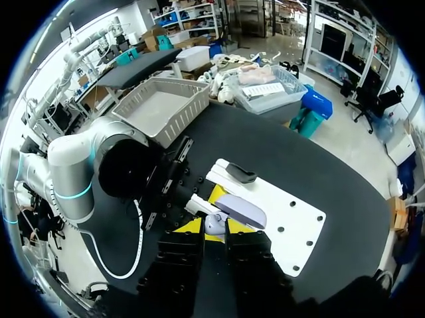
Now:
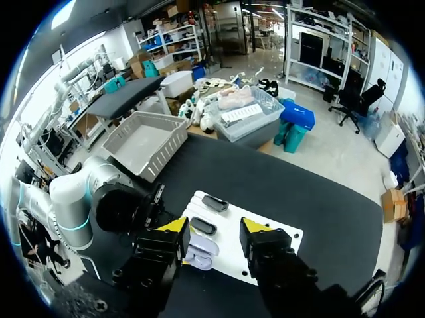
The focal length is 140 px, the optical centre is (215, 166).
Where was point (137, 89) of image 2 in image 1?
[152, 61]
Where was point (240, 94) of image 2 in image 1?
[261, 72]
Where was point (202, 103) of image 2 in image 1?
[220, 76]
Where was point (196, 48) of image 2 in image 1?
[213, 26]
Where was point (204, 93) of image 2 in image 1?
[223, 68]
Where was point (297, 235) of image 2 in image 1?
[321, 218]
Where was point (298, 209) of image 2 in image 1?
[322, 190]
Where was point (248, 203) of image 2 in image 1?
[275, 179]
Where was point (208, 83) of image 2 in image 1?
[228, 59]
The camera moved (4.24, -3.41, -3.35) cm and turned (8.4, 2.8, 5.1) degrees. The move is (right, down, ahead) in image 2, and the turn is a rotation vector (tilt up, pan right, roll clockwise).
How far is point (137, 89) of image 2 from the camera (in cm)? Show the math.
Same point in image 1: (152, 61)
Lens distortion: too large to triangulate
Estimated depth ≈ 103.2 cm
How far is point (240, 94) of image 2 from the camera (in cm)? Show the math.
Same point in image 1: (261, 72)
Lens distortion: too large to triangulate
Estimated depth ≈ 85.2 cm
